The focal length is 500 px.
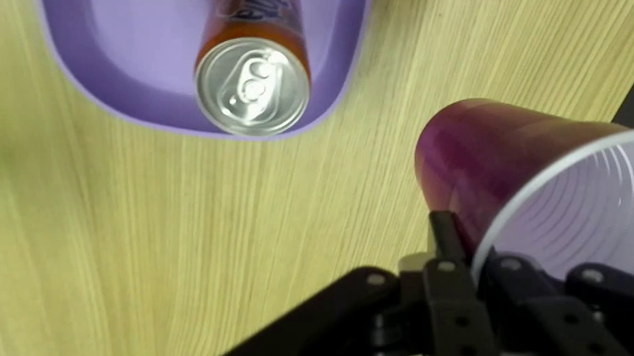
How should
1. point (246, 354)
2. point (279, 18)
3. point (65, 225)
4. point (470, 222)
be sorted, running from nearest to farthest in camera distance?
point (246, 354) < point (470, 222) < point (279, 18) < point (65, 225)

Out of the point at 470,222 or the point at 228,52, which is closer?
the point at 470,222

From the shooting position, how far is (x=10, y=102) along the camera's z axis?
37.1cm

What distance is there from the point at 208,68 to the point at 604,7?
0.903ft

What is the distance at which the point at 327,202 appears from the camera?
1.422ft

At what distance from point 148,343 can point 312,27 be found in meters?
0.391

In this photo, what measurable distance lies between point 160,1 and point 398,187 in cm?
22.8

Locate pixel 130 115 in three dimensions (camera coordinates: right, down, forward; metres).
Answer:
(-0.121, -0.041, 0.343)

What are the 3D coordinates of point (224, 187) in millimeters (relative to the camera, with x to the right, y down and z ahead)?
(-75, 8, 421)

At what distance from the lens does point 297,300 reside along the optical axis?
51.3 cm

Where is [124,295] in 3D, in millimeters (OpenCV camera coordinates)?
(-185, 115, 500)

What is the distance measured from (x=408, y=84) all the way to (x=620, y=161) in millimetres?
205

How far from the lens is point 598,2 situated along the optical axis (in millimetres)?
333

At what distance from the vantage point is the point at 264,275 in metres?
0.488

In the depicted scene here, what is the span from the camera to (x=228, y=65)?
0.237m

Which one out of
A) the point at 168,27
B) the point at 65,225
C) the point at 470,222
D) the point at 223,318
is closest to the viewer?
the point at 470,222

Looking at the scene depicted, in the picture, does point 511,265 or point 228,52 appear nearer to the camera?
point 511,265

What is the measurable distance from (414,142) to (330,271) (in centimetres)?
16.3

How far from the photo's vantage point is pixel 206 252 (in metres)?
0.466

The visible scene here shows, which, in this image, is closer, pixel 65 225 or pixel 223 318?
pixel 65 225

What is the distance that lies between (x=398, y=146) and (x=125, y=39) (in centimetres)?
20.8

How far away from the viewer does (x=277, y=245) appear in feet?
1.522

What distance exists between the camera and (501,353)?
9.6cm
